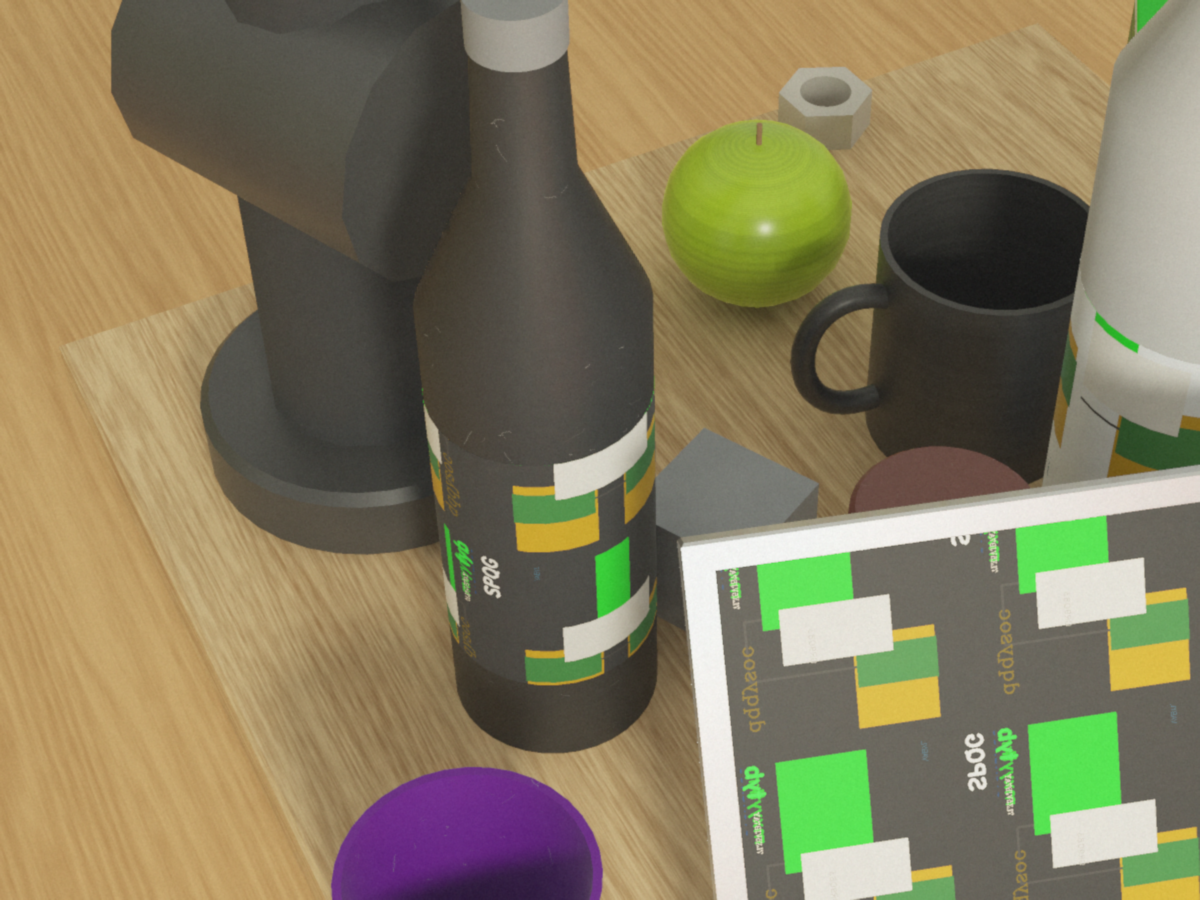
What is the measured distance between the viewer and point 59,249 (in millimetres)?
2052

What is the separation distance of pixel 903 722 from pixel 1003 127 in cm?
47.9

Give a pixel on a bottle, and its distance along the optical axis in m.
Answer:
(539,410), 0.675 m

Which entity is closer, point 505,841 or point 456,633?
point 505,841

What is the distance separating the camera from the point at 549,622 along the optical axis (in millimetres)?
747

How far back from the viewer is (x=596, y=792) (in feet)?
2.581

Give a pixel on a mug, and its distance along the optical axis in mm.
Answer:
(953, 347), 835 mm

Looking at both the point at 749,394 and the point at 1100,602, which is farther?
the point at 749,394

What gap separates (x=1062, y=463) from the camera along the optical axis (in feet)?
2.581

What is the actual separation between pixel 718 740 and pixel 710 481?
0.629 ft

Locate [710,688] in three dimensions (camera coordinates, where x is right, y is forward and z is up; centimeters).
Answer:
(3.2, 64.1, -7.0)

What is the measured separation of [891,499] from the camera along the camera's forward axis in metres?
0.711

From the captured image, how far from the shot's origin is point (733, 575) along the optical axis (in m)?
0.633

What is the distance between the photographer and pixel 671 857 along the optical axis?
76.6 centimetres

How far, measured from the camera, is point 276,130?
73.7 cm

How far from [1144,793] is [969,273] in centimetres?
30.6

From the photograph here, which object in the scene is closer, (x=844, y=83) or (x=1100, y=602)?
(x=1100, y=602)

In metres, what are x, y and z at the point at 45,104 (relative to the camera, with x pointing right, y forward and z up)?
(-0.559, 2.213, 0.348)

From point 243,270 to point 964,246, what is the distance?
122.1 centimetres
